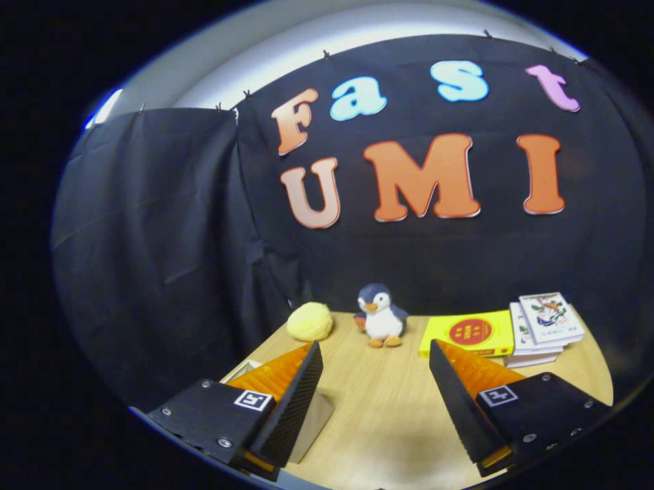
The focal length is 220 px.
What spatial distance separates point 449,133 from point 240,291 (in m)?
1.23

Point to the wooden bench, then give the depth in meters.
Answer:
(393, 401), 0.379 meters

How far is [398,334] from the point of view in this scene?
1.965ft

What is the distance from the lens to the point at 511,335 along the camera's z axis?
0.37 metres

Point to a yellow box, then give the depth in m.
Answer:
[469, 333], 0.457 m

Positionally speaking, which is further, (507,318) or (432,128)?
(432,128)

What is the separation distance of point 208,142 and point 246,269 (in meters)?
0.85

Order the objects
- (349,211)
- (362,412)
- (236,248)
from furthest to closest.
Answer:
1. (236,248)
2. (349,211)
3. (362,412)

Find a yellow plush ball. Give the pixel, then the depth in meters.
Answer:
[310, 321], 0.702 meters

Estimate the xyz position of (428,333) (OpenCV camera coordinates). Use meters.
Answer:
(0.277, 0.290, 0.541)

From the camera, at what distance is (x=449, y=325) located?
529mm

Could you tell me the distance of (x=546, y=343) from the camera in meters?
0.27

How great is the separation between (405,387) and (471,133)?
2.794 feet

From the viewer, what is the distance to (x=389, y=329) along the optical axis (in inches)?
23.61

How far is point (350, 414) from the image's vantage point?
14.52 inches

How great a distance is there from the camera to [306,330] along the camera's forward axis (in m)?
0.69

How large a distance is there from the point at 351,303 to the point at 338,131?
86.0 centimetres

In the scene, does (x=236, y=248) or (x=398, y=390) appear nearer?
(x=398, y=390)

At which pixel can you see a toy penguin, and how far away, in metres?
(379, 316), 0.616 metres

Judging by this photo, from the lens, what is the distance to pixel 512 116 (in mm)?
390

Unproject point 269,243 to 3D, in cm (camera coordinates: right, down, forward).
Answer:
(-31.4, -1.2, 118.7)
